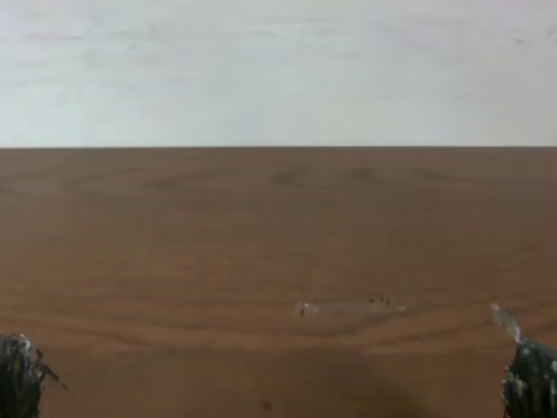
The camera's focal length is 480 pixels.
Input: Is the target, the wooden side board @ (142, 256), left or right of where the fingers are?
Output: Left.
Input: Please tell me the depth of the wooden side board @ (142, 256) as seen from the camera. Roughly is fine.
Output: ~16in.
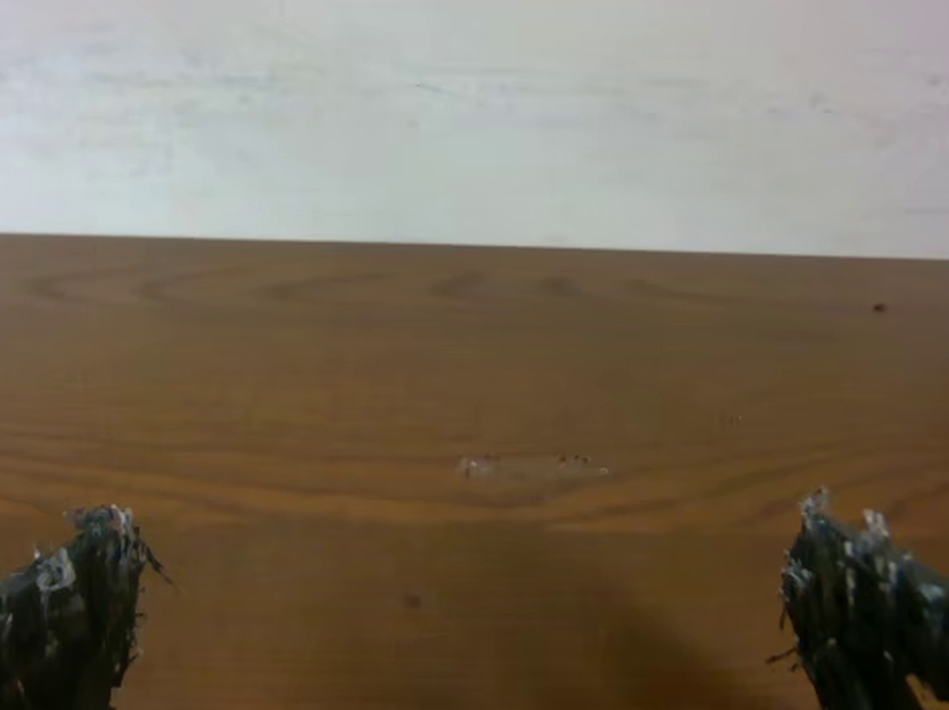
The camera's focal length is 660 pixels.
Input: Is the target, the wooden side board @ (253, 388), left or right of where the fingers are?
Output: Left.
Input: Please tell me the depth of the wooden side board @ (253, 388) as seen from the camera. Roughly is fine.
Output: ~16in.
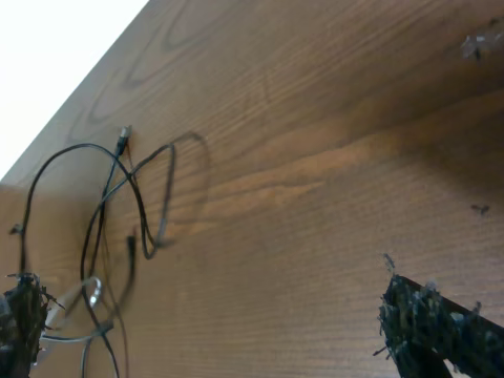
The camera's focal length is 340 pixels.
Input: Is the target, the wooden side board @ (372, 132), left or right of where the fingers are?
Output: Right.
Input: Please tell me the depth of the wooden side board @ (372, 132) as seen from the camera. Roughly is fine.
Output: ~9in.
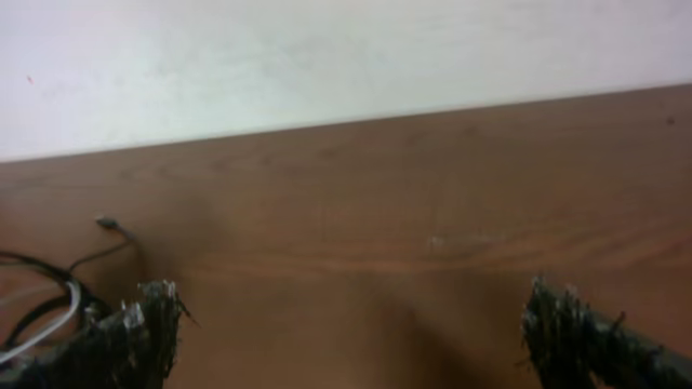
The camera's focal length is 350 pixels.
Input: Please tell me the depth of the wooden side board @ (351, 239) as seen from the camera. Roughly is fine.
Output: ~16in.
